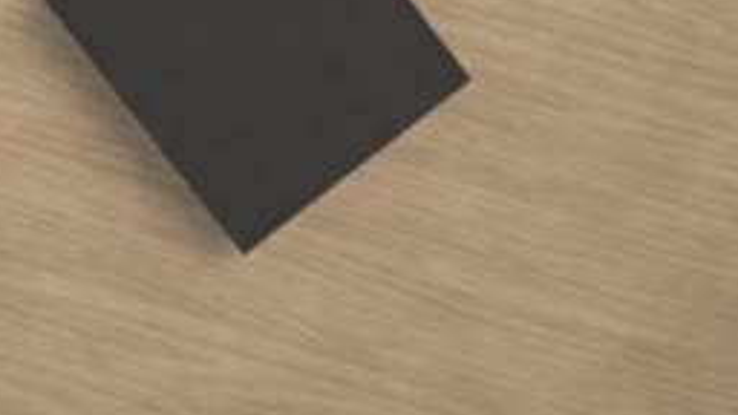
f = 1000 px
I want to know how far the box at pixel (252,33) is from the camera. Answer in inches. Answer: 11.9in
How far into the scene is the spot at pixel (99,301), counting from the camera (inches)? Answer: 13.2in
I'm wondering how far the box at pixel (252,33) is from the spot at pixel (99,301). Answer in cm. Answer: 10.4cm
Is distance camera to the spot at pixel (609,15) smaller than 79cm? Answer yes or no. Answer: yes
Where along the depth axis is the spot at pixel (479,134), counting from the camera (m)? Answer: 0.325m
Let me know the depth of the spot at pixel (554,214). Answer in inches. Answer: 12.9in
